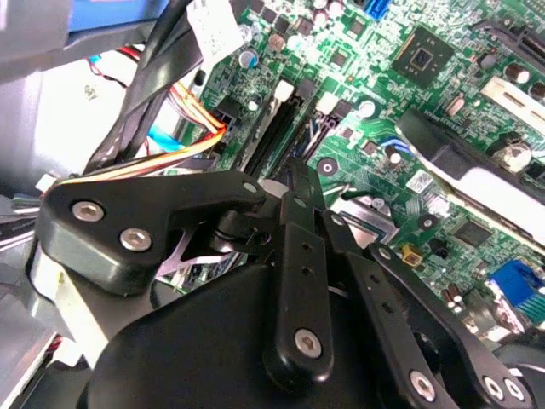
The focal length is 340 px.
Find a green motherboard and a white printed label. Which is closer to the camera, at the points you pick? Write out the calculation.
Green motherboard: at (349, 51), depth: about 16.2 cm
White printed label: at (210, 17), depth: about 9.4 cm
Depths: 9.4 < 16.2
Closer to the camera: white printed label
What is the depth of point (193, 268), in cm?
22.7
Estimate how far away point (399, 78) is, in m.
0.167
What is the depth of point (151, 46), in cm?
11.0
